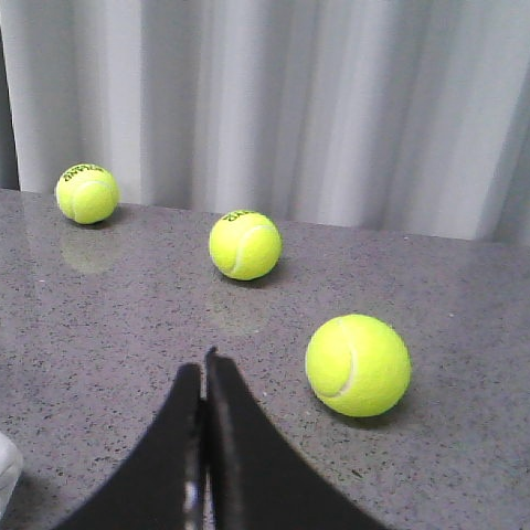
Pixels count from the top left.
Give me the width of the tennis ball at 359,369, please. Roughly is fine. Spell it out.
Sixty-six millimetres.
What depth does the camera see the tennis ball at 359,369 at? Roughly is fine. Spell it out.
Three hundred forty-three millimetres.
